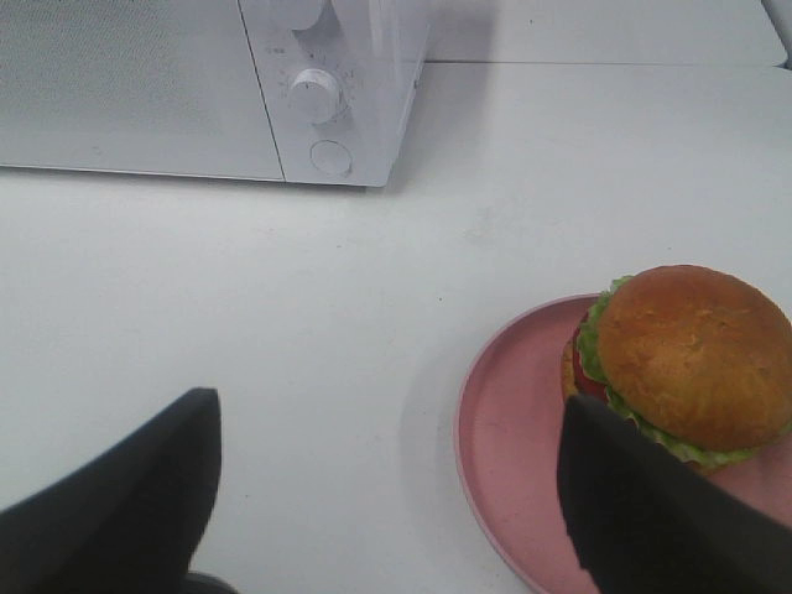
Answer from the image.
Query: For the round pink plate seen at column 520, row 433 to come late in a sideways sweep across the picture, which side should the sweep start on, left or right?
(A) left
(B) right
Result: A
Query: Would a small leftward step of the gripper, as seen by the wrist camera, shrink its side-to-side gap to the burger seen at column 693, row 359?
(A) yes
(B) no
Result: B
